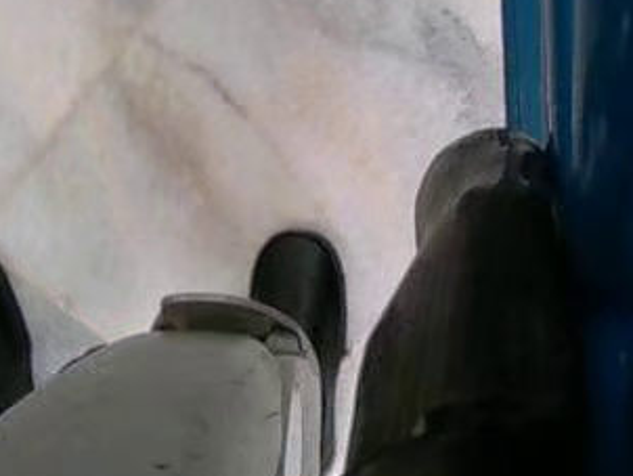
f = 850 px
Input: Please determine how far apart the spot at 131,267 and the marble floor at 198,15 are.
Output: Around 19.4 cm
Input: Given 29 cm, is the marble floor at 198,15 nearer the camera than that? (Y/N)
Output: N
Input: Let me know the depth of the spot at 145,51.
Output: Around 63.8 cm
Input: What's the z-distance of the spot at 214,3 from the camera?
Output: Around 62.1 cm
Input: Work out whether the spot at 116,78 or the spot at 279,338 is the more distant one.
Output: The spot at 116,78
Input: What's the 3D distance the spot at 145,51 to the spot at 61,328?
Output: Around 21.7 cm
Input: Report the depth value at the spot at 61,328.
Output: Around 67.2 cm
